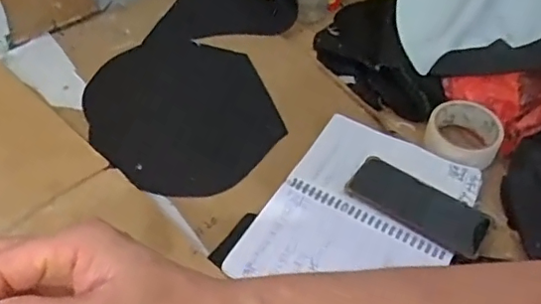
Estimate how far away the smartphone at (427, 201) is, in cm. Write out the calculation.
Edge pixels: (357, 170), (482, 242)
Physical span across the line of sight ≈ 16.9 cm
Span in pixels = √((482 − 357)² + (242 − 170)²) = 144 px
Focal length ≈ 560 px
Distance from the camera = focal length × physical span / span in pixels = 560 × 16.9 / 144 = 65.7 cm
